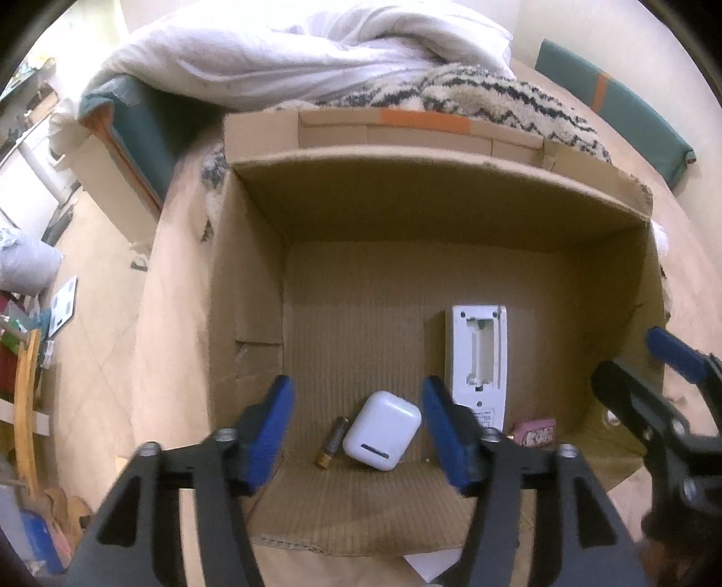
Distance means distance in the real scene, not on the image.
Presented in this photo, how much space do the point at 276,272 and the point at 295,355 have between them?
0.202ft

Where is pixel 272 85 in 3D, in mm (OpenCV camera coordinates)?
(-126, -330, 302)

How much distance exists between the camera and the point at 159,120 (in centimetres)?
27.3

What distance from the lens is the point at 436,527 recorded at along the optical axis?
10.7 cm

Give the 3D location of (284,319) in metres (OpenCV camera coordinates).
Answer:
(-0.055, 0.009, 0.203)

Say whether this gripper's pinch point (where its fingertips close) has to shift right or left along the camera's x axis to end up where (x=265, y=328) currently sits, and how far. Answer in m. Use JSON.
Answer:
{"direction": "left", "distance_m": 0.057}

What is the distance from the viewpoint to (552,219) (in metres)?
0.148

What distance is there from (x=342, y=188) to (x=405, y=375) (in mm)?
133

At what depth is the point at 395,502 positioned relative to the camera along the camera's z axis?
0.443 feet

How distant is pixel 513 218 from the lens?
15.7cm

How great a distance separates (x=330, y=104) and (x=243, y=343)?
301 millimetres

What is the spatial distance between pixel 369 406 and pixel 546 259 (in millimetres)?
198

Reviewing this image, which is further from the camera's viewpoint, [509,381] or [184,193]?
[184,193]

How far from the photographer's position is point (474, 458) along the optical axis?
68 millimetres

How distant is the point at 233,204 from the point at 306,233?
81 mm

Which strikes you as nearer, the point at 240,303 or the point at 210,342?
the point at 210,342

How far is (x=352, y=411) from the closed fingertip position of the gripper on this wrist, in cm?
7.3

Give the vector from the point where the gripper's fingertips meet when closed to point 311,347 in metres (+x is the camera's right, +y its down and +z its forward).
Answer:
(-0.034, -0.006, 0.070)

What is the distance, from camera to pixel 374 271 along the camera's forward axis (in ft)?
0.678

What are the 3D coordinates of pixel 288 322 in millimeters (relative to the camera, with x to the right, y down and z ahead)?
(-51, 11, 203)

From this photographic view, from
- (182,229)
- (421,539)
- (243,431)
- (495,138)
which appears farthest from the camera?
(182,229)

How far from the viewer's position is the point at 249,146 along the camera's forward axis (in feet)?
0.410

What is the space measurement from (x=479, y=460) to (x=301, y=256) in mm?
182

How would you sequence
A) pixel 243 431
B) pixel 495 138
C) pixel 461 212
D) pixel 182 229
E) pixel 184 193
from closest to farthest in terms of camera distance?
pixel 243 431 → pixel 461 212 → pixel 495 138 → pixel 182 229 → pixel 184 193

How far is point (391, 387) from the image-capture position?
19.4 cm

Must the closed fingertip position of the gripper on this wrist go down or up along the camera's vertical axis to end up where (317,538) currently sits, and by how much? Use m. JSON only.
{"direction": "down", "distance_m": 0.076}

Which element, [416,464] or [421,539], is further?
[416,464]
